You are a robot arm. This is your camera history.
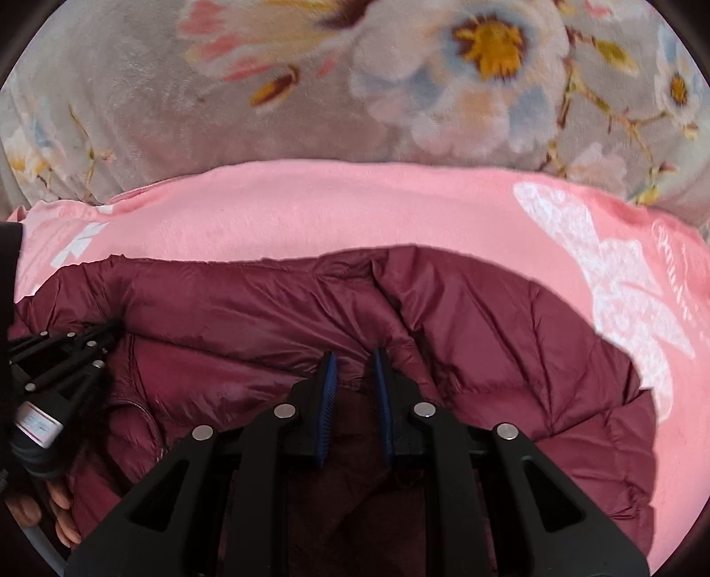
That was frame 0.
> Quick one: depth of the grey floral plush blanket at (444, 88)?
Around 0.188 metres.
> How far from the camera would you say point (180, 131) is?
It's about 0.206 metres away.
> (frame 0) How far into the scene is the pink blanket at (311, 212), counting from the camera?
That's 0.190 metres.
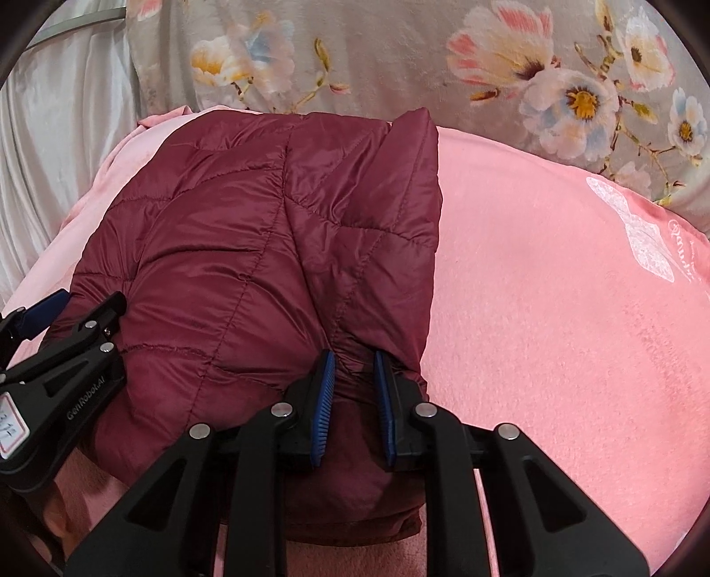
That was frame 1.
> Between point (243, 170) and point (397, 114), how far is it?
About 0.403 metres.
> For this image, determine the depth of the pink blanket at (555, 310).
Its depth is about 0.167 metres.
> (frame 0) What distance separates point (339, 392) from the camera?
I'd say 0.111 metres.
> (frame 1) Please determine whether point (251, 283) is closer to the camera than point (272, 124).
yes
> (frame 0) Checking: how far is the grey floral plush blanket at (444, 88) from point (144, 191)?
The distance is about 0.367 metres.
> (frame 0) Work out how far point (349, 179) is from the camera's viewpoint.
It's about 0.230 metres away.
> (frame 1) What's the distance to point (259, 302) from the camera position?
About 0.110 metres.
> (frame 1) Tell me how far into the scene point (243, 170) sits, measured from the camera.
Estimated at 0.145 metres.
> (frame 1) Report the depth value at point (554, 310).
0.167 metres or so.
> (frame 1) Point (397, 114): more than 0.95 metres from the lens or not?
no
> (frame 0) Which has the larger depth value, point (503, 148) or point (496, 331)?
It would be point (503, 148).
